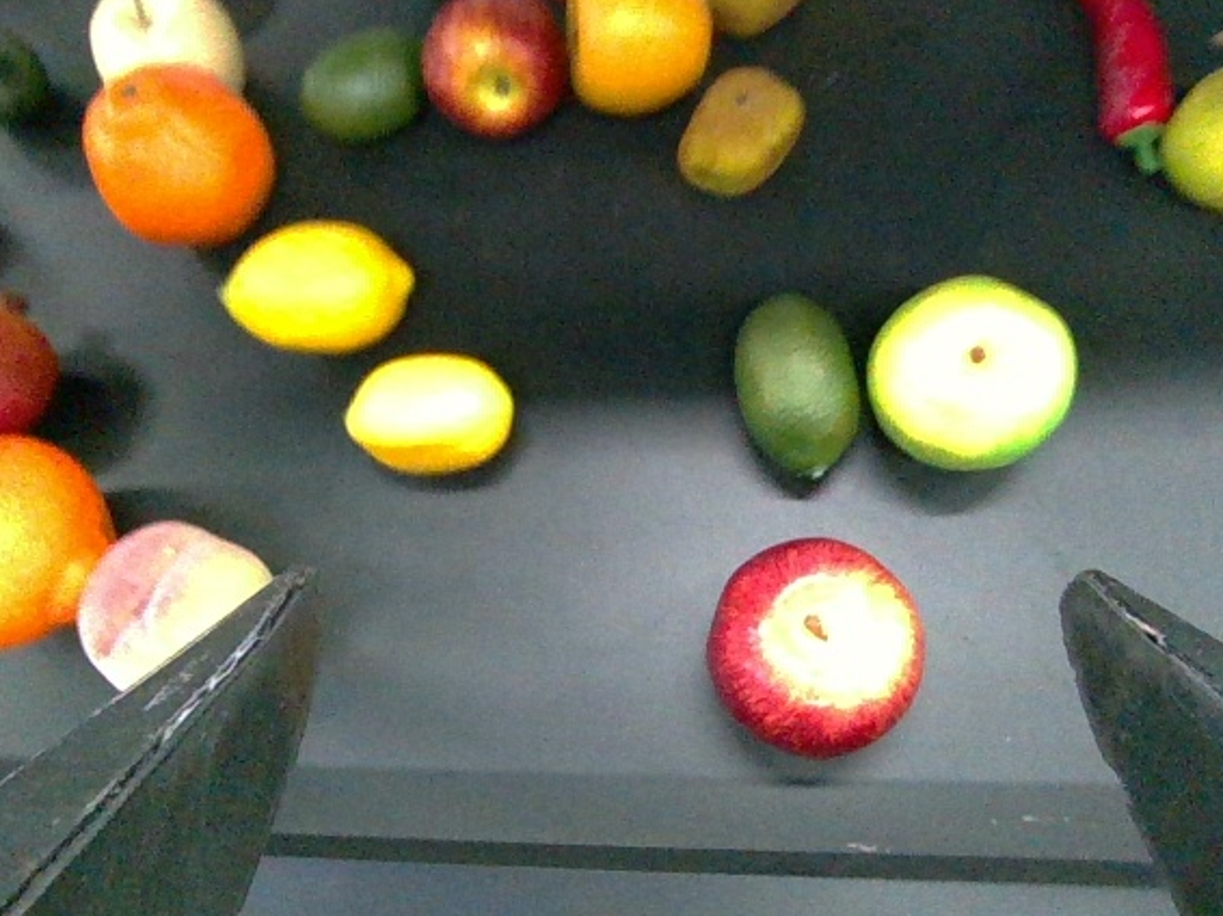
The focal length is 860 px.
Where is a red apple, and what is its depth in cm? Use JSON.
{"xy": [815, 647], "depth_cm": 31.9}
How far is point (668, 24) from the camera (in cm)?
44.7
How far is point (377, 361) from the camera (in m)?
0.46
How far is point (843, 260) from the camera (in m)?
0.44
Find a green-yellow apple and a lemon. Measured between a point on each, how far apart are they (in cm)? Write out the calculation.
Green-yellow apple: pixel (971, 370), depth ≈ 34.5 cm
Lemon: pixel (316, 288), depth ≈ 42.1 cm
Offset across the image ≈ 29.3 cm
Depth offset = 42.1 - 34.5 = 7.6 cm
Straight-line distance = √(offset across the image² + depth offset²) = √(29.3² + 7.6²) = 30.3 cm
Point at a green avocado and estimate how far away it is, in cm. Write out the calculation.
Location: (794, 383)
Opposite edges: (774, 296), (819, 478)
Span in the image = √((819 - 774)² + (478 - 296)²) = 187 px
Physical span ≈ 8.9 cm
Depth = focal length × physical span / span in the image = 860 × 8.9 / 187 = 40.9 cm
